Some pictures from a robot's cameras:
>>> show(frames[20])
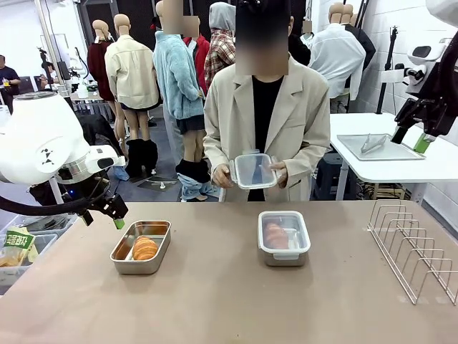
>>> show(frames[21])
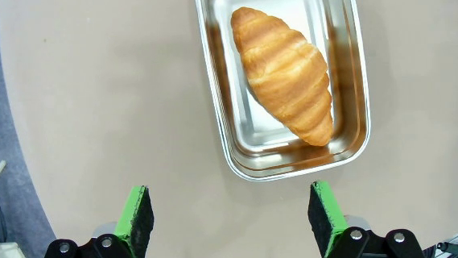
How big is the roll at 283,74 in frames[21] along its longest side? About 136 millimeters.
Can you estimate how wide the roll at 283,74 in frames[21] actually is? About 70 millimeters.
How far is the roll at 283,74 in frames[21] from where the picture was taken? About 249 millimeters.
